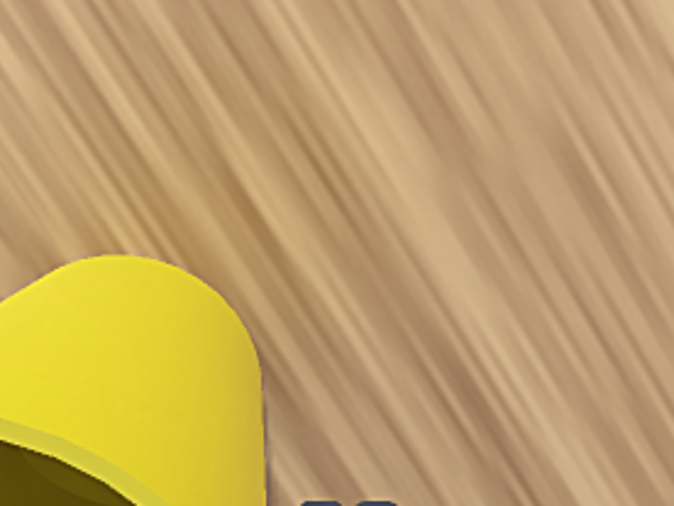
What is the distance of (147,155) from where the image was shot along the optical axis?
24.8 cm

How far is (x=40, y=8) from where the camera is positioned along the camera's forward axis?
240 millimetres

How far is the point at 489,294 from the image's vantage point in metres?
0.255

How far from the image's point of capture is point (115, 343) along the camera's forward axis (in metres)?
0.192
